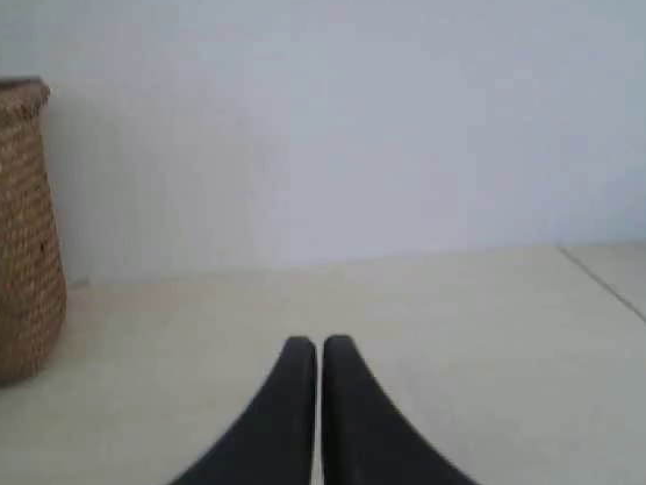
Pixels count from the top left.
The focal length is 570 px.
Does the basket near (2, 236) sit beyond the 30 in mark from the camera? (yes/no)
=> no
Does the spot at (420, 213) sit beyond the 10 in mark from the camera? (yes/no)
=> yes
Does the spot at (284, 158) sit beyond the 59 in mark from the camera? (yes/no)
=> no
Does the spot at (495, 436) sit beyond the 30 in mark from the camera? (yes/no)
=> no
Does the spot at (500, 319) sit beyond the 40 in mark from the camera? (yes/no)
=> no
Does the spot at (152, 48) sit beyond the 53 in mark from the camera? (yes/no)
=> no
